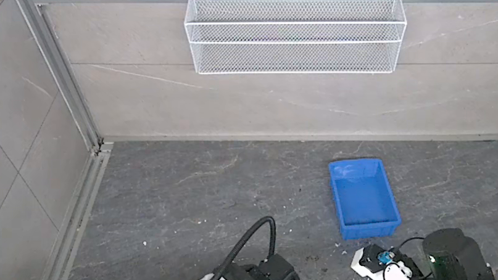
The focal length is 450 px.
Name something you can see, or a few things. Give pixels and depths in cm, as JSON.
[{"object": "white wire mesh basket", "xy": [361, 35], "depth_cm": 90.5}]
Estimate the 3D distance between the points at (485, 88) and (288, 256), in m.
0.667
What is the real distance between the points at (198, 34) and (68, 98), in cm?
43.0
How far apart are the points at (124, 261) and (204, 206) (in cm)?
21.9
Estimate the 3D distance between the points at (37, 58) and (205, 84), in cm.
37.9
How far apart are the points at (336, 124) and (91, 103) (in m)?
0.659
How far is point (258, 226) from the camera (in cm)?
70.6
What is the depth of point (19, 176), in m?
0.942
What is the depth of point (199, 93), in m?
1.160
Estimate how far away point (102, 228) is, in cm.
105.4
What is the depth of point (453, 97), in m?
1.177
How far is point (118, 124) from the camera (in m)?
1.227
